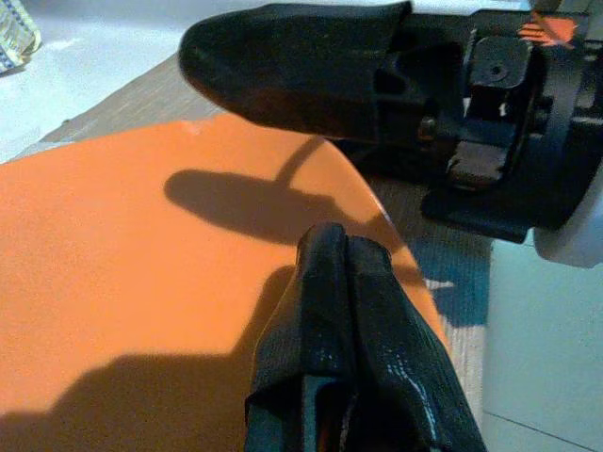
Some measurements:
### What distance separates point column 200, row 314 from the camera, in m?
around 0.117 m

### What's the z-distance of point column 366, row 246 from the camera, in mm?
around 89 mm

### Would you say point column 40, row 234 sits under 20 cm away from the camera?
yes

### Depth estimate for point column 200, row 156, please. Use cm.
around 16.1 cm

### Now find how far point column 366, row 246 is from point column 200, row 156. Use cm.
around 10.0 cm

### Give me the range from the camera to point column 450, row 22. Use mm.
around 99 mm

